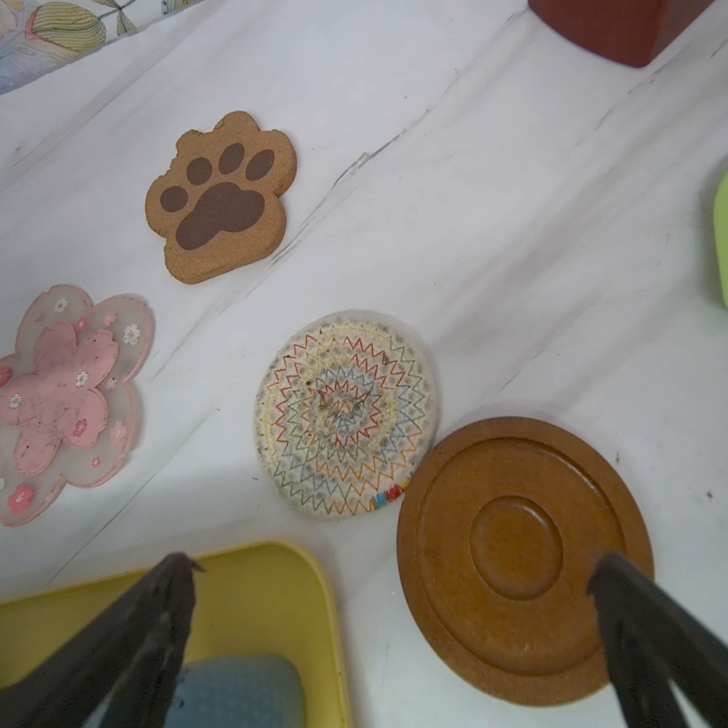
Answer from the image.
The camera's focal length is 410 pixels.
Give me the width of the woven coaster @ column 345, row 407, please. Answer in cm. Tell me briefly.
Close to 10 cm.

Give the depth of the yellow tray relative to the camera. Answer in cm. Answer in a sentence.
It's about 21 cm away.

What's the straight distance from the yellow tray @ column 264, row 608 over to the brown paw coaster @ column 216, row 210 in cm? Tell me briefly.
~23 cm

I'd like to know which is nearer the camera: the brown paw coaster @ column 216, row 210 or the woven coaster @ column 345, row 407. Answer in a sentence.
I'd say the woven coaster.

